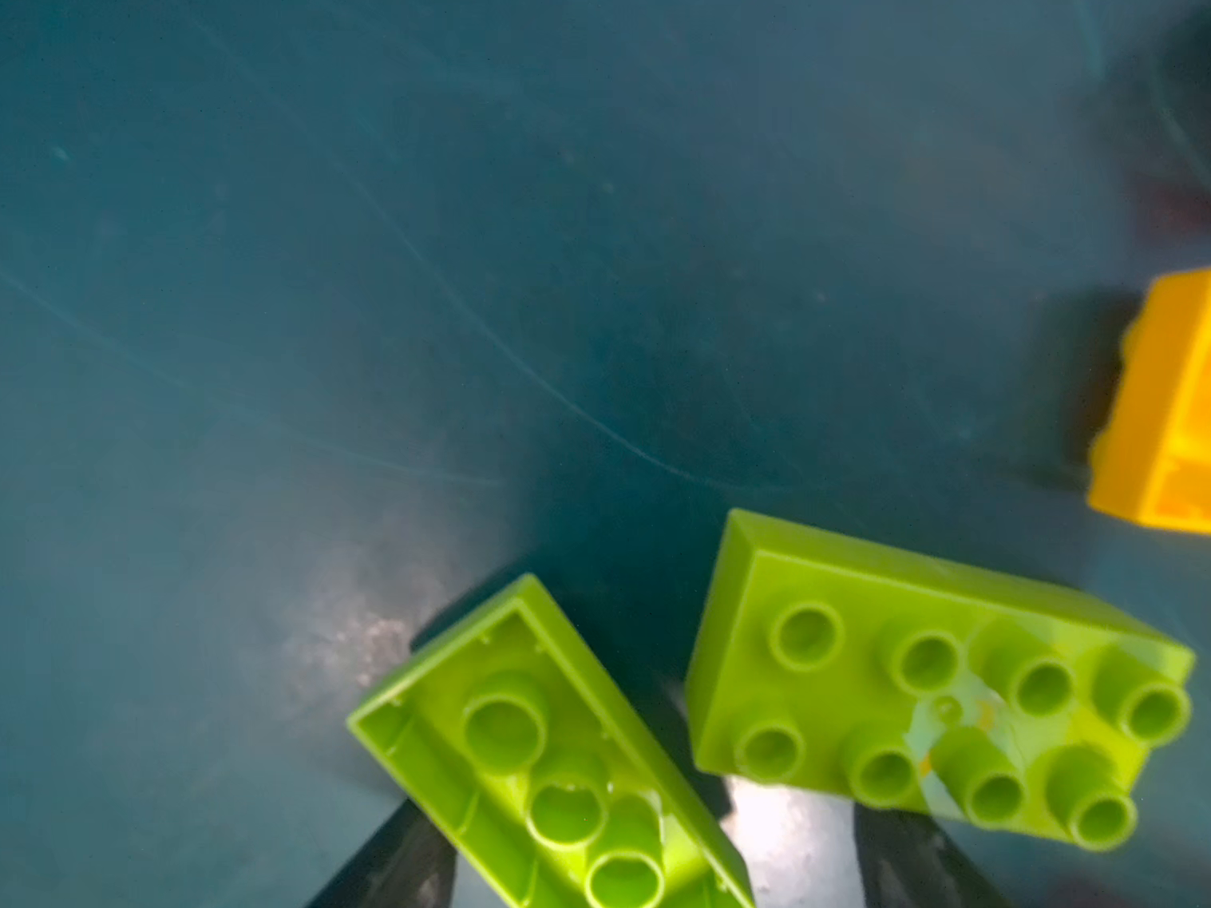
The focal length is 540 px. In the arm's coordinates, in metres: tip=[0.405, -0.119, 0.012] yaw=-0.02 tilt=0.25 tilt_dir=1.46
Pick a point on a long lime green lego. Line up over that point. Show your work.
Long lime green lego: at (501, 727)
Going straight down, the gripper lands at: (650, 789)
Gap right in the picture ≈ -0.022 m
Gap up in the picture ≈ 0.019 m
Picture right, in the arm's axes = (cos(yaw), sin(yaw)) = (cos(-0.02), sin(-0.02)) = (1.000, -0.020)
Picture up, in the arm's axes = (-sin(yaw), cos(yaw)) = (0.020, 1.000)
Move = gap right × picture right + gap up × picture up = -0.022 × (1.000, -0.020) + 0.019 × (0.020, 1.000) = (-0.022, 0.019) m
New position = tip + move = (0.405, -0.119) + (-0.022, 0.019) = (0.383, -0.100) m
Distance to move = √((-0.022)² + 0.019²) = 0.029 m
Lined up already (within 0.02 m)? 0.029 ≥ 0.02, so no
